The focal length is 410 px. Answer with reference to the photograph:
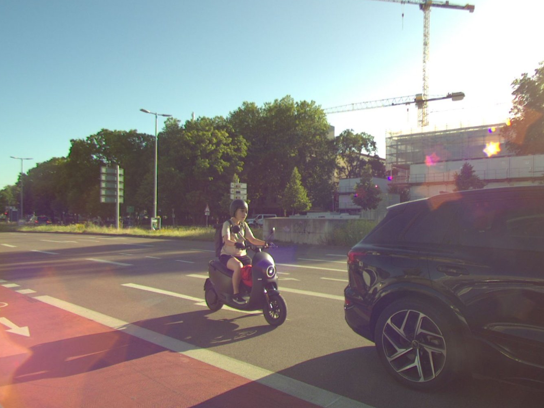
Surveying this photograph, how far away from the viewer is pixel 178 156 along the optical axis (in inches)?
2450

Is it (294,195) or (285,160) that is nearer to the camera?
(294,195)

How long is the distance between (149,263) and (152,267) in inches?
47.7

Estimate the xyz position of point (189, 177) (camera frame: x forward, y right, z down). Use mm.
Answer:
(66656, -13035, -4164)

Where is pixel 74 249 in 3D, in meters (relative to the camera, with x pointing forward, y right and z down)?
(19.73, -9.06, 2.04)

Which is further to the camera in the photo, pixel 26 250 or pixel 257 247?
pixel 26 250

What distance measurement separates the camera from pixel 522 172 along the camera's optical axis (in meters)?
43.0

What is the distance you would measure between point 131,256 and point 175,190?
4777cm

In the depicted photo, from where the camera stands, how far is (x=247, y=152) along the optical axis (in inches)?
2971

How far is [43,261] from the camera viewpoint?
14545 millimetres

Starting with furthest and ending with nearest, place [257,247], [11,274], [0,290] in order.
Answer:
[11,274] → [0,290] → [257,247]

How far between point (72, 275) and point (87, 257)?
4.94m

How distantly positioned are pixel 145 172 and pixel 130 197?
11.1 meters

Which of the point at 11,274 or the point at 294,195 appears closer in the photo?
the point at 11,274

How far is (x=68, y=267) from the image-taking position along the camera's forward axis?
1243 cm

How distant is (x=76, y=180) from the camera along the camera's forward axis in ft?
274

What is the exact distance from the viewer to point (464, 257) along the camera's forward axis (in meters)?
2.98

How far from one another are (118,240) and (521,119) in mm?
56486

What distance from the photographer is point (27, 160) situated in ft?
172

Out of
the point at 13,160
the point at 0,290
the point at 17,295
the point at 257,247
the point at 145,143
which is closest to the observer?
the point at 257,247

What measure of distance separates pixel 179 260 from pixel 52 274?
3776mm

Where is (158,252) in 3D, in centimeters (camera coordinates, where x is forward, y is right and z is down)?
(1689, -455, 190)

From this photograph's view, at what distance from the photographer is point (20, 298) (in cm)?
790
